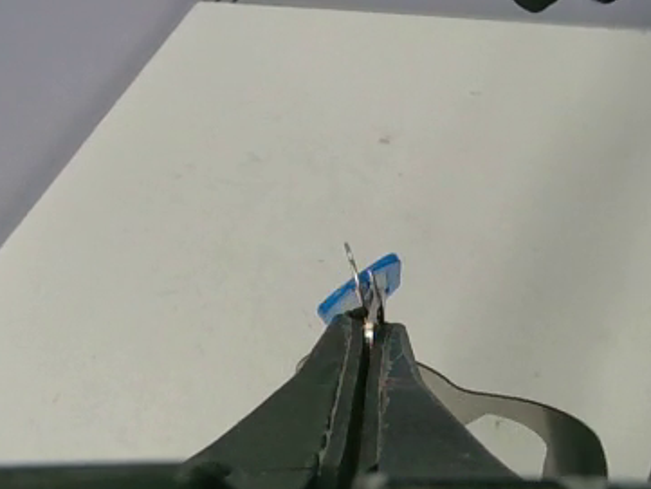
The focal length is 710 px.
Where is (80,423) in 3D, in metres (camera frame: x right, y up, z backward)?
(-0.212, -0.156, -0.636)

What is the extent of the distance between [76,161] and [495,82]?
1.620 ft

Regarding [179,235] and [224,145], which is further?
[224,145]

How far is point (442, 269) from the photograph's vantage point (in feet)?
1.942

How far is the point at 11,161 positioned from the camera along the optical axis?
32.31 inches

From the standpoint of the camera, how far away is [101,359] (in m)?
0.671

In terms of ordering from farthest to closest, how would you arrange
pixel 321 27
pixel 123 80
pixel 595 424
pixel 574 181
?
pixel 123 80 > pixel 321 27 > pixel 574 181 > pixel 595 424

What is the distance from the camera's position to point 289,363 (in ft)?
1.946

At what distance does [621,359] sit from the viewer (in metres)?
0.493

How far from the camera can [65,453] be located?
0.623 meters

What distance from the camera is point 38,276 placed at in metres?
0.767

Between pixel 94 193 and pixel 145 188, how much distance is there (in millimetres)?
67

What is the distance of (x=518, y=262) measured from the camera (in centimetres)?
56.9

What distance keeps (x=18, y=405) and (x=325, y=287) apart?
30.6cm

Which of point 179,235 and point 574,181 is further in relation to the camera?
point 179,235

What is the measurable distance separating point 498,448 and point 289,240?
0.917ft

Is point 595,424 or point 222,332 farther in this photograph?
point 222,332

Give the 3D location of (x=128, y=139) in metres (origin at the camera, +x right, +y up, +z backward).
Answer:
(-0.227, 0.122, -0.852)

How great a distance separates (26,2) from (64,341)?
0.373 meters

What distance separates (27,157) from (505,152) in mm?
537

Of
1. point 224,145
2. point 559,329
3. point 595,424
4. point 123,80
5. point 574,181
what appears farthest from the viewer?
point 123,80

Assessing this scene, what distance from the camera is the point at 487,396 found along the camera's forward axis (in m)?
0.504

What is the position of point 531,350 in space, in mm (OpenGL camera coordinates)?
(155, -80, -522)
